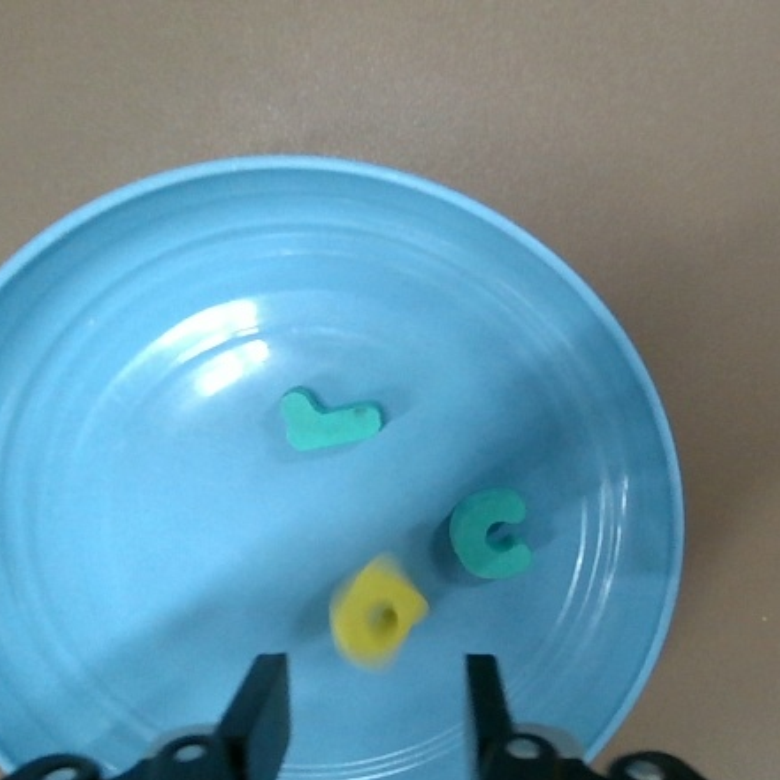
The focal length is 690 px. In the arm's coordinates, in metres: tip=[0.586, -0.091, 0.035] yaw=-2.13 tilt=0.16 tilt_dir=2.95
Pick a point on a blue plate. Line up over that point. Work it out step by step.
Blue plate: at (119, 531)
Where the gripper would land: (374, 639)
Offset right in the image ≈ -0.070 m
Offset up in the image ≈ 0.029 m
Image right, in the arm's axes = (cos(yaw), sin(yaw)) = (cos(-2.13), sin(-2.13)) = (-0.531, -0.848)
Image up, in the arm's axes = (-sin(yaw), cos(yaw)) = (0.848, -0.531)
Move = offset right × image right + offset up × image up = -0.070 × (-0.531, -0.848) + 0.029 × (0.848, -0.531) = (0.062, 0.044) m
New position = tip + move = (0.586, -0.091) + (0.062, 0.044) = (0.648, -0.047) m
Distance to move = √(0.062² + 0.044²) = 0.076 m
Lined up already (within 0.02 m)? 0.076 ≥ 0.02, so no
